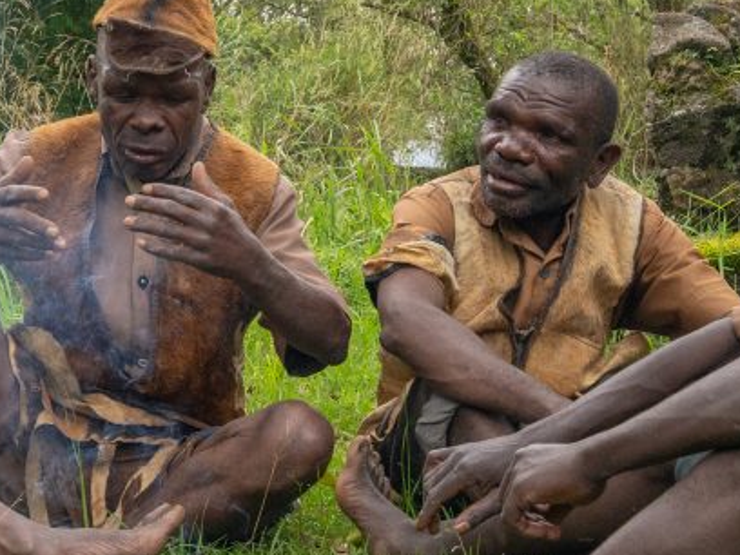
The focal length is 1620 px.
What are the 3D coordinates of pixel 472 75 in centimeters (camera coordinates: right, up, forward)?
(81, 162, 1306)

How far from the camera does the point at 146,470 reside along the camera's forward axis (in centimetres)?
442

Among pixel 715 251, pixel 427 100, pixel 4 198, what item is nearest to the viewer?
pixel 4 198

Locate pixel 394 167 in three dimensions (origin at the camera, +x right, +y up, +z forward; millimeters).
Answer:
(136, 629, 9305)

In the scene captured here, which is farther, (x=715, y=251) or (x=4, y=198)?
(x=715, y=251)

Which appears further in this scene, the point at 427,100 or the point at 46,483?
the point at 427,100

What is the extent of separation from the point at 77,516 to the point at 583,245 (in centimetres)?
159

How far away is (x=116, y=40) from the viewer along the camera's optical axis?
168 inches

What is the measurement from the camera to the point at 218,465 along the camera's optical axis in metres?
4.38

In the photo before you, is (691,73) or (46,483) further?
(691,73)

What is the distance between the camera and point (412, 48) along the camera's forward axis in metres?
11.4

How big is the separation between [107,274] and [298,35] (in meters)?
8.28

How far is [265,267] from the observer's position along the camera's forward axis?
4078 millimetres

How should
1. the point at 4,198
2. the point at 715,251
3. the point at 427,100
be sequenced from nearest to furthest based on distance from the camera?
the point at 4,198 < the point at 715,251 < the point at 427,100

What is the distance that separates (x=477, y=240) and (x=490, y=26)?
8.53 meters

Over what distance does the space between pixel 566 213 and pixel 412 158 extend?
21.9 ft

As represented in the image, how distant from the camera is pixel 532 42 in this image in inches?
500

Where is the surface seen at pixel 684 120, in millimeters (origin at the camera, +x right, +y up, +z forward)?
(1317, 661, 6917)

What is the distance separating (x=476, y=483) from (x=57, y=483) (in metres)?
1.64

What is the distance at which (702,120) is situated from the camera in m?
6.90

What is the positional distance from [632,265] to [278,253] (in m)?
1.00

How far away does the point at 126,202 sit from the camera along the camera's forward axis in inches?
172

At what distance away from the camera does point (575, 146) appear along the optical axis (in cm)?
440
